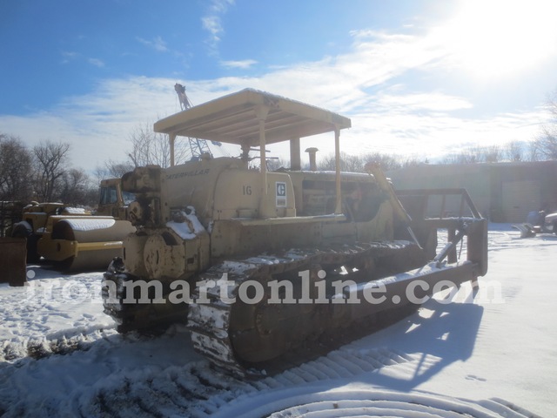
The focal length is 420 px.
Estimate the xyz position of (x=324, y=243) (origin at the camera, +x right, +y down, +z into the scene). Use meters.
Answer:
(0.57, 0.43, 5.32)

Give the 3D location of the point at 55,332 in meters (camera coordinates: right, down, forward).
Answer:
(-2.81, 1.55, 5.32)

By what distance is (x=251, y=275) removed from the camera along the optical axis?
373cm

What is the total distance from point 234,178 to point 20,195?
30.5 m

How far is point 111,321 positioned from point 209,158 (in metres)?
2.77

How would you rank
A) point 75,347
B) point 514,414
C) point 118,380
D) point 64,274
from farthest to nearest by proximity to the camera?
point 64,274
point 75,347
point 118,380
point 514,414

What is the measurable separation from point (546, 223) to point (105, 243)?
19008mm

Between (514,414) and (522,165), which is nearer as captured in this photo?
(514,414)

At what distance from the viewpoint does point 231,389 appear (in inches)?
144

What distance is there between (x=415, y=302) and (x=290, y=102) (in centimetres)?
316

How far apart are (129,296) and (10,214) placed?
13.4 metres

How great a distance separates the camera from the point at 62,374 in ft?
13.2

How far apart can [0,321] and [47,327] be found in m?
0.87

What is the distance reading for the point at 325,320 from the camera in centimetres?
442

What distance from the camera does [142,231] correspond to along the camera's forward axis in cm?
445

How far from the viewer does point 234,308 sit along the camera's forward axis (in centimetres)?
372

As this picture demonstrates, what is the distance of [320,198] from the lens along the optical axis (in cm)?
607

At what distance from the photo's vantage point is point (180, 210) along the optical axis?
433 centimetres

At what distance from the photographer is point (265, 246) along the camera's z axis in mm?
4590

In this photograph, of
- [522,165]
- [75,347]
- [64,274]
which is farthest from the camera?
[522,165]

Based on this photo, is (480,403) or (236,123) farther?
(236,123)

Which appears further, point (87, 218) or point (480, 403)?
point (87, 218)

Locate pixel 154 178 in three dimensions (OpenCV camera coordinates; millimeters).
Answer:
(-1223, -296, 4172)
